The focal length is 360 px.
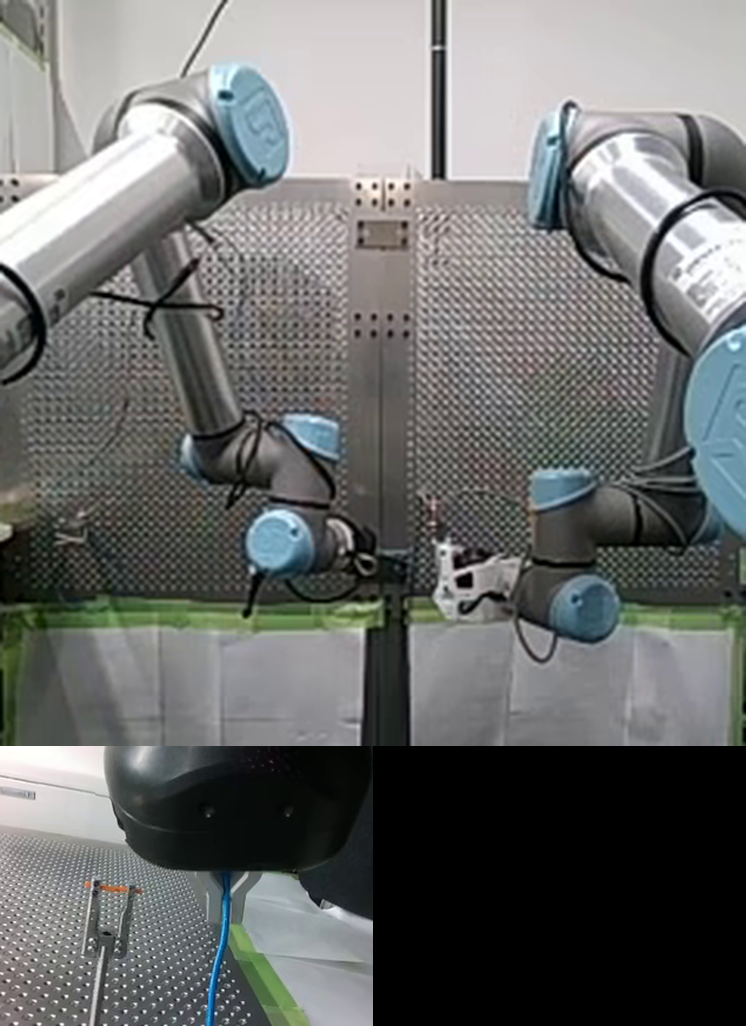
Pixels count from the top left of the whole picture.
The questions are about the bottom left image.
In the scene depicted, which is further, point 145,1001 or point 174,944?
point 174,944

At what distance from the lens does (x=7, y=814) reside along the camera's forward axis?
125.3 cm

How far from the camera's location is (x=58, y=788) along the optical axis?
1.25 m

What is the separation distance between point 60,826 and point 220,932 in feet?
3.03

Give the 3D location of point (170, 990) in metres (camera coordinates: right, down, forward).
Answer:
(-0.019, 0.122, 0.417)

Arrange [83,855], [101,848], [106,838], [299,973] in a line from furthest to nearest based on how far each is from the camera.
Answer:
1. [106,838]
2. [101,848]
3. [83,855]
4. [299,973]

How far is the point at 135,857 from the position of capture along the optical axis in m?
0.83

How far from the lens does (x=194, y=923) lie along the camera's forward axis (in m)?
0.59

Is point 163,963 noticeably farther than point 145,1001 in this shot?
Yes

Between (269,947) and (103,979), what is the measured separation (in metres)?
0.34

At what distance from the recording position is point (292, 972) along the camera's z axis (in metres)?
0.51

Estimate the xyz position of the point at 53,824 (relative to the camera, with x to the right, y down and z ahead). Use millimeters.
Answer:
(-468, -217, 1288)

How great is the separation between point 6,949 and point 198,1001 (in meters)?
0.23

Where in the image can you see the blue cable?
(218,970)

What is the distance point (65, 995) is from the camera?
0.38 m

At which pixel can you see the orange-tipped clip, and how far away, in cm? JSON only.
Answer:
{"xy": [91, 918], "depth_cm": 26.0}

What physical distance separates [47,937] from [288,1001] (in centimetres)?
31.9

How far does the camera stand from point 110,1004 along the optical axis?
378mm

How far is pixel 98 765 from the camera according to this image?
1251 millimetres
